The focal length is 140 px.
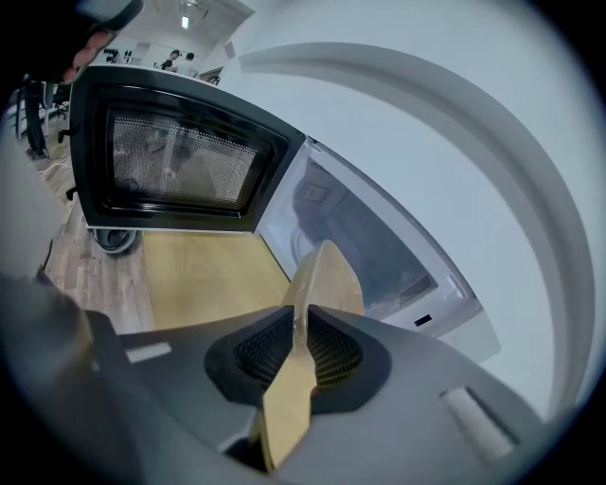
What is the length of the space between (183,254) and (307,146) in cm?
29.4

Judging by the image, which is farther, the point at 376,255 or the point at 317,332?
the point at 376,255

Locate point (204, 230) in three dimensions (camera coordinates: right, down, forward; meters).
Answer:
(-0.201, -0.017, 0.261)

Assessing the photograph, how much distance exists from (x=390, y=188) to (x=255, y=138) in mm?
202

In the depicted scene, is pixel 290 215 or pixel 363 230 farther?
pixel 363 230

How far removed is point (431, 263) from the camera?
0.14 meters

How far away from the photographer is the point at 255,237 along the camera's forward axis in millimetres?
348

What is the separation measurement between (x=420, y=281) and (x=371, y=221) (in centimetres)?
27.8

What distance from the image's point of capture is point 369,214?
430 mm

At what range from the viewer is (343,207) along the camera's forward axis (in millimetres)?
482

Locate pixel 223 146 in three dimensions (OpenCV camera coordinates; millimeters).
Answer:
(-117, -138, 174)

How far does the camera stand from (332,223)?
0.51 meters

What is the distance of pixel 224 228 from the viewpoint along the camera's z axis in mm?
284

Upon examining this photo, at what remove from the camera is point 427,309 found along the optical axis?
0.14 m

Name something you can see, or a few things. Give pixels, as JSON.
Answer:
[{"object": "container", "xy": [326, 279]}]

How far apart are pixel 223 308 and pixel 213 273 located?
6.7 centimetres

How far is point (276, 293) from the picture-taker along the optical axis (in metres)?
0.28

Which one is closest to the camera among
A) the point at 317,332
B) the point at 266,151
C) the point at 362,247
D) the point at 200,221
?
the point at 317,332
